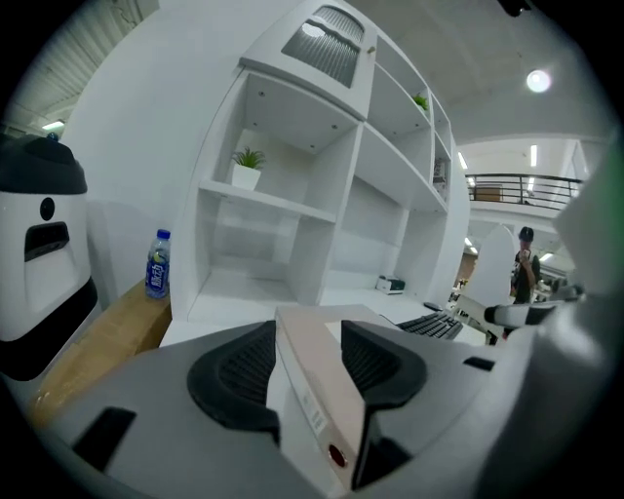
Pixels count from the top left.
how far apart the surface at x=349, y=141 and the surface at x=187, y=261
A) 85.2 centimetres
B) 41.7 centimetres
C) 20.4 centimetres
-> B
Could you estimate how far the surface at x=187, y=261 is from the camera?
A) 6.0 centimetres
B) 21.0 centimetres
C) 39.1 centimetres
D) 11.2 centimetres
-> B
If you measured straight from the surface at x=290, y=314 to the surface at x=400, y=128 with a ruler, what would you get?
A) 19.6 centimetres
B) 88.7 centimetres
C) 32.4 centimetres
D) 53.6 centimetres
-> B
